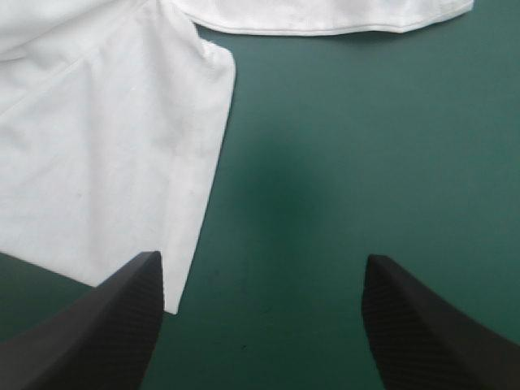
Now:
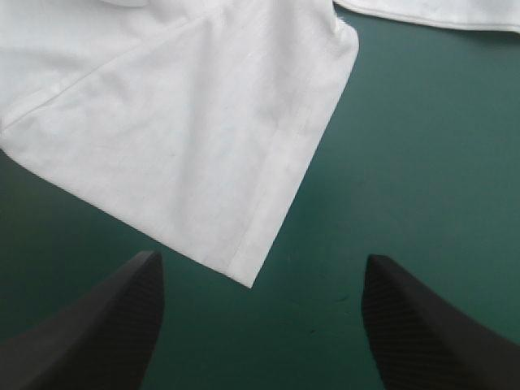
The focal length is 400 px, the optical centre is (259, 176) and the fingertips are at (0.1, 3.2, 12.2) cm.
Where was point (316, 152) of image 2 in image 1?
[216, 172]
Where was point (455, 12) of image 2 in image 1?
[320, 19]
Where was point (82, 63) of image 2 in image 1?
out of view
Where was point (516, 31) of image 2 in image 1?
[375, 29]
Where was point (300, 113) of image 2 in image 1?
[192, 137]
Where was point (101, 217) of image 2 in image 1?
[24, 267]
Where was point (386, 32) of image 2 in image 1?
[259, 48]
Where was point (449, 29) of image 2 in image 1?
[319, 36]
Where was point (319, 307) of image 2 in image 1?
[246, 322]
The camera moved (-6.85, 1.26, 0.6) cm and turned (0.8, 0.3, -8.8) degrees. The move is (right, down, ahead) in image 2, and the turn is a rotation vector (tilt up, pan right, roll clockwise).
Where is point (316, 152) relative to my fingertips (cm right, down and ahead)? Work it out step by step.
Same point in image 1: (216, 172)
Lens distortion: small
With the camera's turn undone = (216, 172) rotated by (-0.8, -0.3, 8.8) degrees = (215, 171)
Shift in x = 215 − 316 = -101 px
Pixels from centre = 215 − 259 = -44 px
Depth = (focal length × move right − pixels from centre × move ahead) ÷ shift = (400 × (-6.85) − (-44) × 0.6) ÷ (-101) = (-2740 − (-26.4)) ÷ (-101) = -2713.6 ÷ (-101) = 26.9 cm
Right of the camera = (x − centre x) × depth ÷ focal length = (316 − 259) × 26.9 ÷ 400 = 3.8 cm
Down from the camera = (y − centre y) × depth ÷ focal length = (152 − 176) × 26.9 ÷ 400 = -1.6 cm
From the fingertips = (right, down, depth) − fingertips = (3.8, -1.6, 26.9) − (0.1, 3.2, 12.2) = (3.7, -4.8, 14.7) cm
Is that point where the fingertips would close? no
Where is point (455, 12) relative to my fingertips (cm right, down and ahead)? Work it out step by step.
Same point in image 1: (320, 19)
Lens distortion: small
With the camera's turn undone = (320, 19) rotated by (-0.8, -0.3, 8.8) degrees = (340, 36)
Shift in x = 340 − 455 = -115 px
Pixels from centre = 340 − 259 = 81 px
Depth = (focal length × move right − pixels from centre × move ahead) ÷ shift = (400 × (-6.85) − 81 × 0.6) ÷ (-115) = (-2740 − 48.6) ÷ (-115) = -2788.6 ÷ (-115) = 24.2 cm
Right of the camera ≈ 11.8 cm
Down from the camera ≈ -9.8 cm
From the fingertips = (right, down, depth) − fingertips = (11.8, -9.8, 24.2) − (0.1, 3.2, 12.2) = (11.7, -13.0, 12.0) cm
Is that point where the fingertips would close? no
